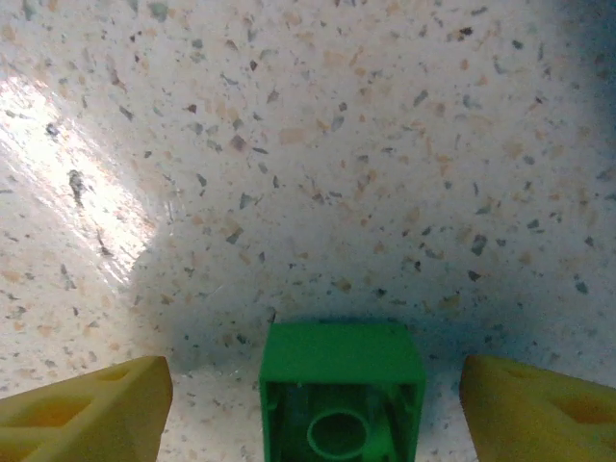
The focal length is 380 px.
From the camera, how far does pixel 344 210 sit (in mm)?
84

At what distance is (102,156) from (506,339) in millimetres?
105

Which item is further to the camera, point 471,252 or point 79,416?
point 471,252

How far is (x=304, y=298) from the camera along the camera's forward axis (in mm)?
92

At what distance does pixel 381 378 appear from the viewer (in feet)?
0.243

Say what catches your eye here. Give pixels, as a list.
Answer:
- upturned green brick [342, 390]

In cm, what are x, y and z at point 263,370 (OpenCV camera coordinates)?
(-1.0, 2.8, 7.8)

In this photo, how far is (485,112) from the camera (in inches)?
3.04

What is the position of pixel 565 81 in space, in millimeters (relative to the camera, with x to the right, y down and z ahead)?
(51, -31, 75)

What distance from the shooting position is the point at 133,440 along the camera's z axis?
74 mm

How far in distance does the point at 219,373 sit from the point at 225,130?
6.2 centimetres

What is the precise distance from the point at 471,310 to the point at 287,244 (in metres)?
0.048

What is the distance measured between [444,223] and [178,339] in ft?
0.233

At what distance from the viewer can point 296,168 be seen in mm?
82

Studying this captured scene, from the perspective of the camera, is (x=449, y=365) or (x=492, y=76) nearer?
(x=492, y=76)

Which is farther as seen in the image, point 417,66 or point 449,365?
point 449,365

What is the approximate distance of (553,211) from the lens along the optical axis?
3.27 inches

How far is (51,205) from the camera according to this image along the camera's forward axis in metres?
0.086
